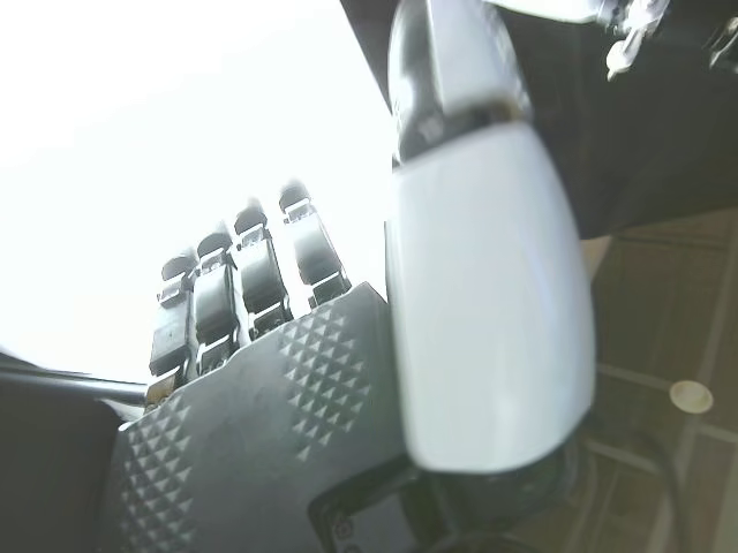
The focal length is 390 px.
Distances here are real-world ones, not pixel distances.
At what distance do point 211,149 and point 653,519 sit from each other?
2.233 m

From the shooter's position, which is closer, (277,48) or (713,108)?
(277,48)

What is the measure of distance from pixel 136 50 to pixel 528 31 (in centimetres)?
62.6

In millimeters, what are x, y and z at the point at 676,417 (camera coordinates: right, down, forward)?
(1451, 532, 1840)

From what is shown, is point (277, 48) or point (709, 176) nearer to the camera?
point (277, 48)

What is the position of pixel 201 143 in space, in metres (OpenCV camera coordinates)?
(-0.193, -0.177, 0.397)

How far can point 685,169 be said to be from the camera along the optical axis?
32.54 inches

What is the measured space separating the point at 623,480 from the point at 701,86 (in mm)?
1793

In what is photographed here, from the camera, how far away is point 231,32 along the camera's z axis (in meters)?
0.390

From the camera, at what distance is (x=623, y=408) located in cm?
197.6

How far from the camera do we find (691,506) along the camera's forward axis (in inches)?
65.03

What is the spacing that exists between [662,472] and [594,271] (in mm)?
1227

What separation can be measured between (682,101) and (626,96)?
0.362 ft

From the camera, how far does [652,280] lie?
7.232 ft

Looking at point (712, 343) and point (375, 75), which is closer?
point (375, 75)

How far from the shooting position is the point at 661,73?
68.6 cm

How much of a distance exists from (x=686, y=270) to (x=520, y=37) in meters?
2.120

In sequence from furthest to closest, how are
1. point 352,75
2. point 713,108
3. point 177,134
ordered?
point 713,108 > point 352,75 > point 177,134

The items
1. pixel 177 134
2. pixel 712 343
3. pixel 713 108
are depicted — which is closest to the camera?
pixel 177 134

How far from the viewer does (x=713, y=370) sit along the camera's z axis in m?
1.850

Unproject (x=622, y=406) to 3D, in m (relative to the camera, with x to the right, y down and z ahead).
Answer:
(1.261, 0.507, 1.982)

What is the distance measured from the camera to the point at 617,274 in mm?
2311

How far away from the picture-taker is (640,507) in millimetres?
1746
